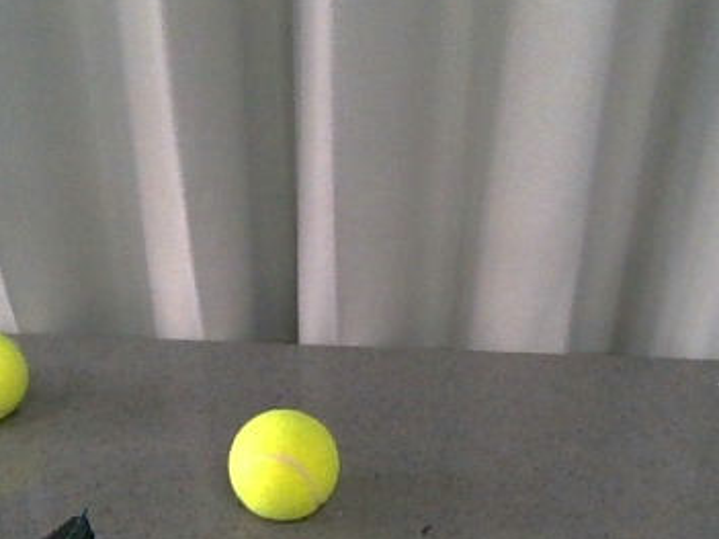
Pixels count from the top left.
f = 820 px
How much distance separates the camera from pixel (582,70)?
61.5 cm
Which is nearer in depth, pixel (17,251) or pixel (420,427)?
pixel (420,427)
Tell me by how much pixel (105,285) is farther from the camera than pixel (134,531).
26.6 cm
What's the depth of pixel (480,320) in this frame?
72.4 cm
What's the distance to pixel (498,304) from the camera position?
71.0 cm
